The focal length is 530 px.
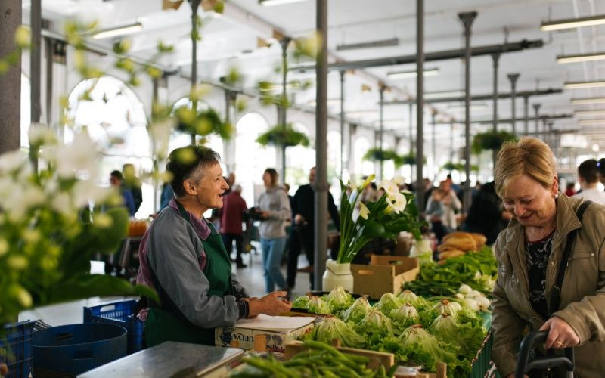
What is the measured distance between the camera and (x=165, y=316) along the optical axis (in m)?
2.06

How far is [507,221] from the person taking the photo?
6816 millimetres

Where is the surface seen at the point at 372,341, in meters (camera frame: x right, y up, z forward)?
(0.26, -0.56, 1.93)

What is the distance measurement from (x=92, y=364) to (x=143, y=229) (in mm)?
4650

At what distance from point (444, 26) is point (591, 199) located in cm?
727

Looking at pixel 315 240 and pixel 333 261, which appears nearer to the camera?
pixel 333 261

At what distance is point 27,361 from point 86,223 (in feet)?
4.44

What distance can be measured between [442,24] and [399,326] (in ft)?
31.4

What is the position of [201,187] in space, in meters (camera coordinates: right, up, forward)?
(-0.42, 0.00, 2.21)

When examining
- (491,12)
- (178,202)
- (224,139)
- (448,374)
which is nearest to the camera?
(224,139)

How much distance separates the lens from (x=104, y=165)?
2.59 feet

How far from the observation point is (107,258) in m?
6.81

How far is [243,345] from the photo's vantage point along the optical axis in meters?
1.96

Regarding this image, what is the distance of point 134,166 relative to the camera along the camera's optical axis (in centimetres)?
85

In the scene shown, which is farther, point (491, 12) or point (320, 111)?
point (491, 12)

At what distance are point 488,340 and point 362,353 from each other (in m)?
1.55

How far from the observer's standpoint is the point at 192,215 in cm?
219

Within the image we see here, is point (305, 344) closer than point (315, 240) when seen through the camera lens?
Yes

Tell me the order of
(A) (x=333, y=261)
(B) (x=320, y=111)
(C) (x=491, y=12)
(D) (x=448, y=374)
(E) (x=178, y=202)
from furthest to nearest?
(C) (x=491, y=12) → (B) (x=320, y=111) → (A) (x=333, y=261) → (E) (x=178, y=202) → (D) (x=448, y=374)

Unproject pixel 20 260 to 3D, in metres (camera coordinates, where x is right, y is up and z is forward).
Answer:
(-0.39, -0.10, 0.73)

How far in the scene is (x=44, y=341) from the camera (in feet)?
8.29

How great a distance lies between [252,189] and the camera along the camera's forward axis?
16.2m

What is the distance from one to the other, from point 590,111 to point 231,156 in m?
13.0
